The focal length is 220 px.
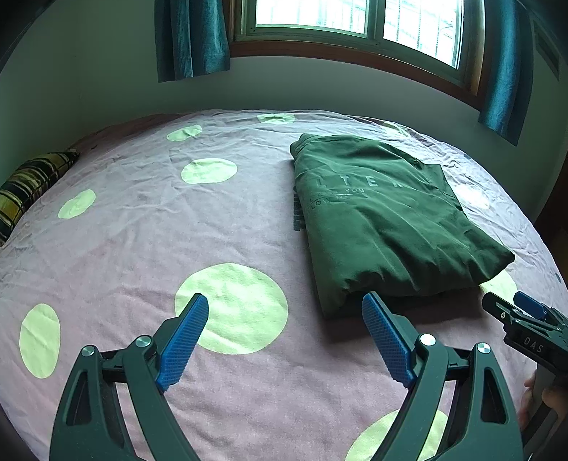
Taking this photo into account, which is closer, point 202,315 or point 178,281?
point 202,315

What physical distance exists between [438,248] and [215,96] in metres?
0.867

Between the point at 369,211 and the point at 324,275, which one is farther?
the point at 369,211

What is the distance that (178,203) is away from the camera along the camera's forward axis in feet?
1.005

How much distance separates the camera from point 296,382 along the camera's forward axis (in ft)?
0.466

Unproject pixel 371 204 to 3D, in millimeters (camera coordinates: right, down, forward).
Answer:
(87, -27, 208)

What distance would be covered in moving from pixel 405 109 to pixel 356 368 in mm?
957

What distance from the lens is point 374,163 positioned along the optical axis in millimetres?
294

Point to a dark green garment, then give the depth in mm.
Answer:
(384, 225), 190 mm

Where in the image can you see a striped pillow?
[27, 185]

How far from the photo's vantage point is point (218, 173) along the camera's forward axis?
373mm

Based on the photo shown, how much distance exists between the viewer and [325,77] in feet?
2.217

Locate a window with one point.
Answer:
[355, 17]

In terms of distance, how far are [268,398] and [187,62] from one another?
0.796 m

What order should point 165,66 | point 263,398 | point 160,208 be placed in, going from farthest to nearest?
point 165,66 → point 160,208 → point 263,398

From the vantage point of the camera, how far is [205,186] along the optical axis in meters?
0.342

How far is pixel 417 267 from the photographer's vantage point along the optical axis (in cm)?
16.7

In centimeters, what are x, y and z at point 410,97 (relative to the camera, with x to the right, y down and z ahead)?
(52.2, -55.6, 68.5)

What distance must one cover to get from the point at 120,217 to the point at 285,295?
0.281 m

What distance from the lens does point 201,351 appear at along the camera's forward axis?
155mm

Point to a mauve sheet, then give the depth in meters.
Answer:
(139,229), 0.260 meters
